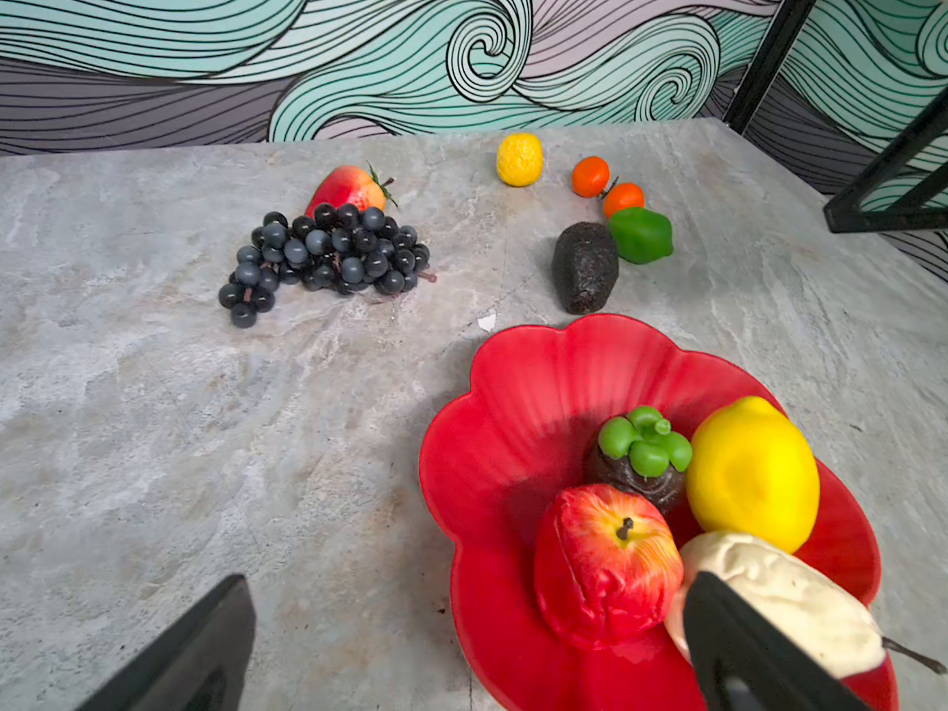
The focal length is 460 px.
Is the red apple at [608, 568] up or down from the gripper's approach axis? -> down
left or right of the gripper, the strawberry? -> left
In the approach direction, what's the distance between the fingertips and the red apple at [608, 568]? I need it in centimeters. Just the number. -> 7.8
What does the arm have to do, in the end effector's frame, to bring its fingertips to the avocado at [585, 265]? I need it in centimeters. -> right by 10.4; down by 4.4; forward by 30.9
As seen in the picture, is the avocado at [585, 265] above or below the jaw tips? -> above
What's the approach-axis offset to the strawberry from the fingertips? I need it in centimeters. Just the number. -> 36.0
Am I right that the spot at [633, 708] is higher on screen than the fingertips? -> no
